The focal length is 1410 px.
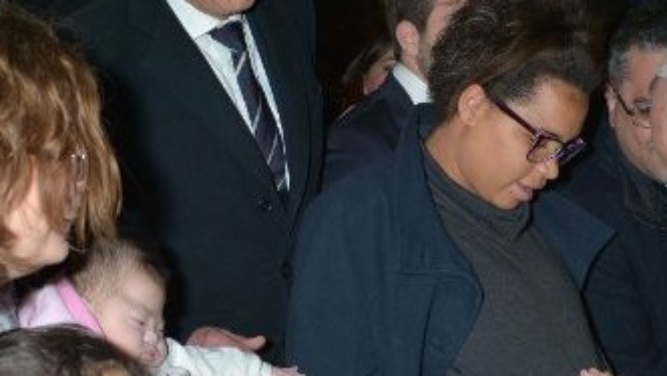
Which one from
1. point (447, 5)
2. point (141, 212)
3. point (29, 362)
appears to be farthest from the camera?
point (447, 5)

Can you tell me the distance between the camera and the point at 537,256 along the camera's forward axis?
10.5ft

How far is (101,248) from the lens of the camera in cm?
286

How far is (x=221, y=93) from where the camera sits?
12.0ft

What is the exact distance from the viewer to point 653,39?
4053 mm

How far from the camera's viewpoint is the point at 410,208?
2962 millimetres

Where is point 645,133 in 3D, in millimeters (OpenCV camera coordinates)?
(886, -155, 3986)

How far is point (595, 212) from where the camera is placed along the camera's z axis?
3.86 meters

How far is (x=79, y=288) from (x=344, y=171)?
48.9 inches

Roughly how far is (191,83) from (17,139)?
1671 mm

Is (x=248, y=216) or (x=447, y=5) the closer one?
(x=248, y=216)

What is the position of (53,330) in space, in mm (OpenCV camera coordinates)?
(-415, 212, 2118)

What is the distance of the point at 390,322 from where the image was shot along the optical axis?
114 inches

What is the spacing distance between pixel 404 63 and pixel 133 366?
2118 millimetres

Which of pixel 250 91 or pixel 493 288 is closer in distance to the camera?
pixel 493 288

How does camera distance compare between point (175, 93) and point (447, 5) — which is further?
point (447, 5)

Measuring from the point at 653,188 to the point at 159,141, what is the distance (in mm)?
1450

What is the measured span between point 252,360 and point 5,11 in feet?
3.94

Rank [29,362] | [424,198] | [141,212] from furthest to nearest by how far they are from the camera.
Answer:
[141,212], [424,198], [29,362]

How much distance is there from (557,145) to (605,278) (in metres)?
0.70

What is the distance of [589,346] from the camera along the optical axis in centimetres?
312

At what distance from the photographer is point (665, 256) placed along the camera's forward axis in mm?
3878

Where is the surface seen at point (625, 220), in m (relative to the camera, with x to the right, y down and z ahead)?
(0.81, 0.09, 3.87)
